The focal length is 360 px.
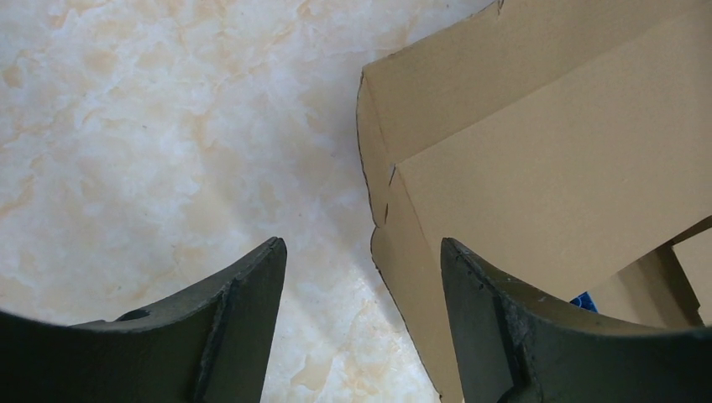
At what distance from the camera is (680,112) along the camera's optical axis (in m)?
0.252

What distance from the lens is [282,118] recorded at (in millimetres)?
336

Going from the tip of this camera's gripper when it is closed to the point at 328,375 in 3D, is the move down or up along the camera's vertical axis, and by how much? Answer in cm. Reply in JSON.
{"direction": "down", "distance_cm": 14.0}

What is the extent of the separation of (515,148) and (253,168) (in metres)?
0.223

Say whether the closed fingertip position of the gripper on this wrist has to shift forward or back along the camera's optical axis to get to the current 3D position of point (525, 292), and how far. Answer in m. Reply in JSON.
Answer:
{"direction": "back", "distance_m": 0.058}

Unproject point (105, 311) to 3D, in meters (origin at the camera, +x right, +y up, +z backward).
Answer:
(-0.224, -0.096, -0.314)

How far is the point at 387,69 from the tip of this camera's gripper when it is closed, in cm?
8.7

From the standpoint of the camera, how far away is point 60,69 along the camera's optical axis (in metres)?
0.318

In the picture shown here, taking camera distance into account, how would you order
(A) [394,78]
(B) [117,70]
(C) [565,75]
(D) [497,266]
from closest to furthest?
(A) [394,78]
(C) [565,75]
(D) [497,266]
(B) [117,70]

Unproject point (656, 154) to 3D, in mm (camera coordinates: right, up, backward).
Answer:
(213, 34, -260)

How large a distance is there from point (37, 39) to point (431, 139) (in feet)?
1.189

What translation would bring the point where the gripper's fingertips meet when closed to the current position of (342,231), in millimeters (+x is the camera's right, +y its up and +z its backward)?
(-18, -8, -188)

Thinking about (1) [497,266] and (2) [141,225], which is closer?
(1) [497,266]

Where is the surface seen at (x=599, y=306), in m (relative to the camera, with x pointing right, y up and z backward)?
(0.237, -0.105, -0.357)

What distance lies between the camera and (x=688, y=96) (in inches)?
9.80

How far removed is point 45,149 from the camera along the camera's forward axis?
1.031 ft

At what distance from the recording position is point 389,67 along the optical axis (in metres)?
0.174

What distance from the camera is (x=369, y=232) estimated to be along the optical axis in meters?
0.339

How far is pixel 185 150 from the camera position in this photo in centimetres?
32.6

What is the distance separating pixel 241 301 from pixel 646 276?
41.9 centimetres

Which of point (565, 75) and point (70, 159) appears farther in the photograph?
point (70, 159)

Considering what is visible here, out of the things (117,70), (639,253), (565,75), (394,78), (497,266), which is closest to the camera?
(394,78)

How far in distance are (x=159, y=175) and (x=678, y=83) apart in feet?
1.337

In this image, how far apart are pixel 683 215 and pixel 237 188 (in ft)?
1.247

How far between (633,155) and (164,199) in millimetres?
376

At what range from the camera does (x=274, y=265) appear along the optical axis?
5.23 inches

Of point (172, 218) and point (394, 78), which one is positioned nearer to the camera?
point (394, 78)
